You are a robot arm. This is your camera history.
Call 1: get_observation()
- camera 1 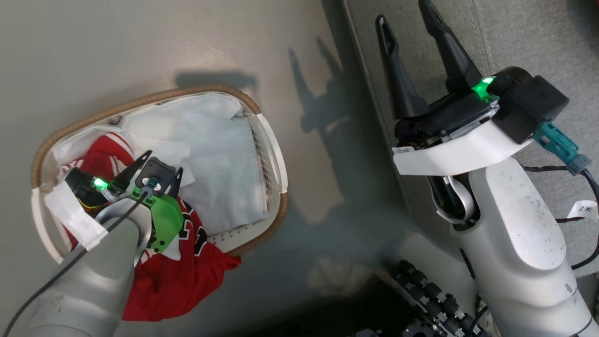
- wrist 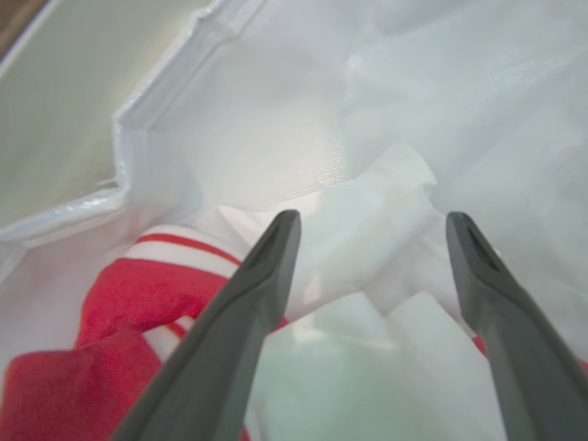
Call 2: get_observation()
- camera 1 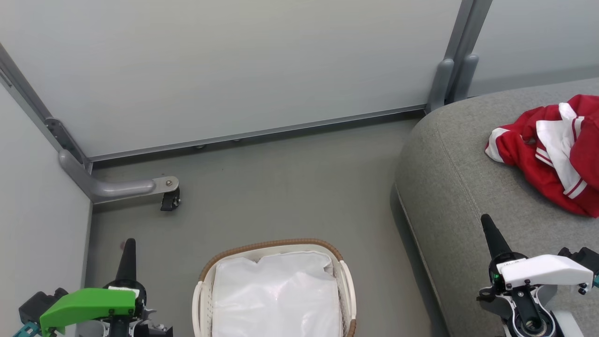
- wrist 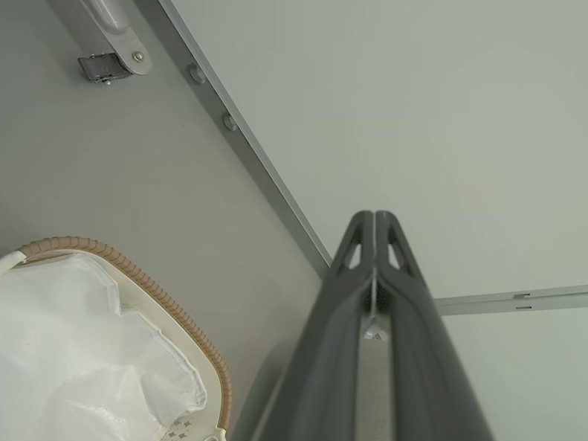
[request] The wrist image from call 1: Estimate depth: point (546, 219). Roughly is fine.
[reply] 15cm
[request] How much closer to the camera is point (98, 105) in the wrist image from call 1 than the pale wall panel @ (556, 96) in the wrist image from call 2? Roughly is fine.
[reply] 21cm
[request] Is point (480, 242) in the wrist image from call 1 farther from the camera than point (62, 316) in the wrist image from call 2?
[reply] nope
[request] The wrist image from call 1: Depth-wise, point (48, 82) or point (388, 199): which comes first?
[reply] point (388, 199)
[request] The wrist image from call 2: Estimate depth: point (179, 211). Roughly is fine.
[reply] 63cm
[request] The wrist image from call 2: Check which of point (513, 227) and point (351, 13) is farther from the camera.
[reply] point (513, 227)
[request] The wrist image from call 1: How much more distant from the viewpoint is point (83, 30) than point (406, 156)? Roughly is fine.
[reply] 9cm
